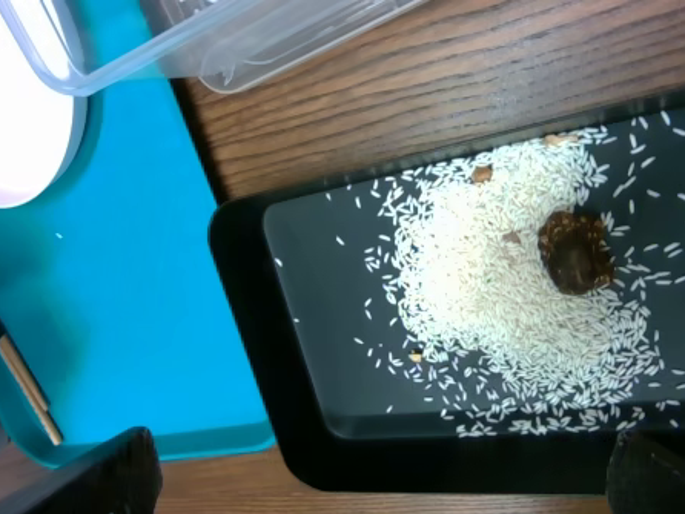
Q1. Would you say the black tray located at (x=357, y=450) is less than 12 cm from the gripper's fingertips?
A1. nope

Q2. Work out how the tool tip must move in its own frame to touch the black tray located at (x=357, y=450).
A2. 1.7 cm left, 17.4 cm down, 18.2 cm forward

